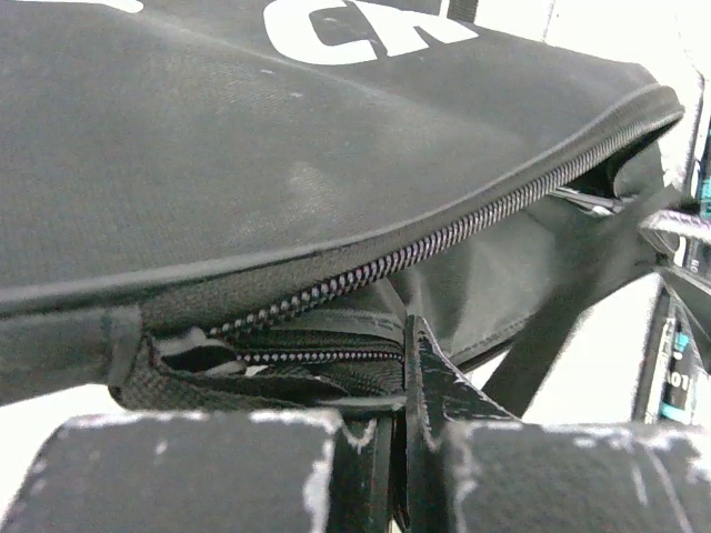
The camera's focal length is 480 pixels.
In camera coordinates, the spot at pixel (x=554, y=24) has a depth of 36 cm.
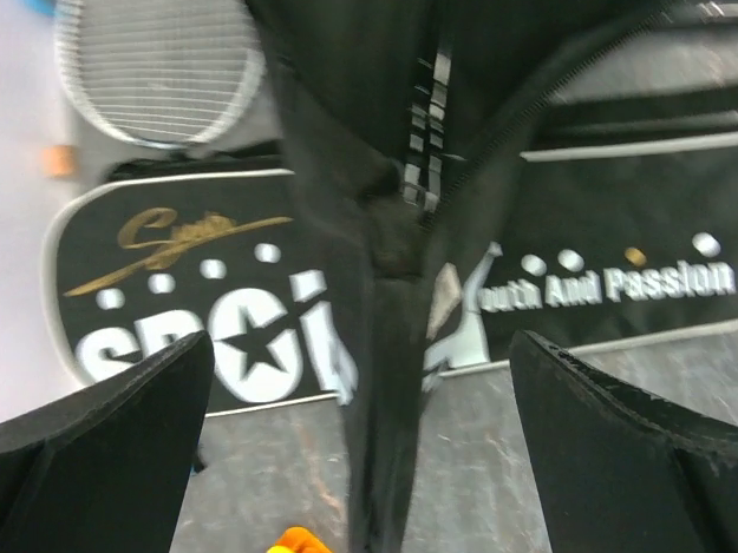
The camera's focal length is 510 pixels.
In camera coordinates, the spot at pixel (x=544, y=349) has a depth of 13 cm.
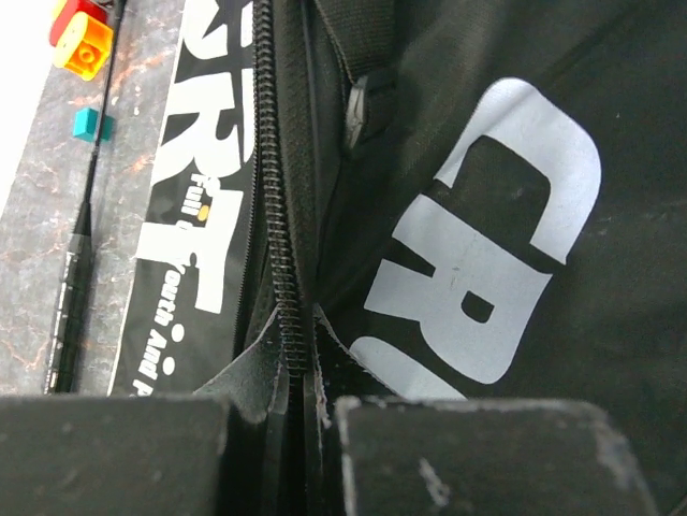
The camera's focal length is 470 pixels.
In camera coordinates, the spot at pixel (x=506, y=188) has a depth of 22 cm.
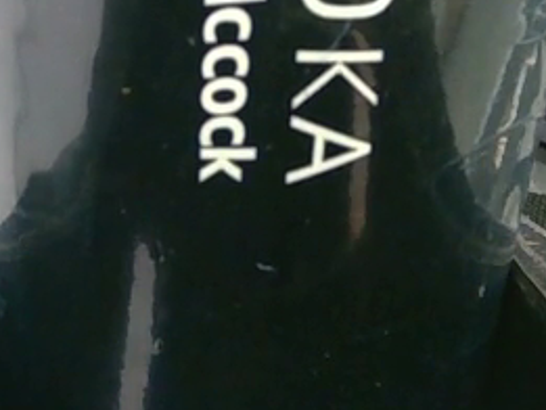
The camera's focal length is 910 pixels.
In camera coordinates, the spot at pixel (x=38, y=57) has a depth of 8 cm.
